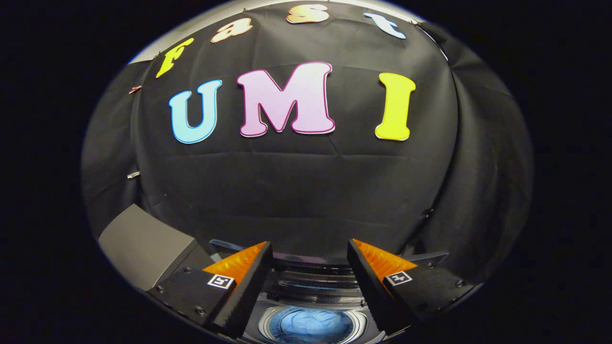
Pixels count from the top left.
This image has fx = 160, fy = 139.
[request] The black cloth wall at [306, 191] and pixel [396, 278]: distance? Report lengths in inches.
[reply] 23.4 inches
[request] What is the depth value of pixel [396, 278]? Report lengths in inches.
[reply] 2.4 inches
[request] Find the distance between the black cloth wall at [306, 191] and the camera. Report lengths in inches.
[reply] 25.6 inches
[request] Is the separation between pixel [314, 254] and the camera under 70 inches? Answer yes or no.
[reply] yes
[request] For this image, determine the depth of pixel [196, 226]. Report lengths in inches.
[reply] 31.9 inches
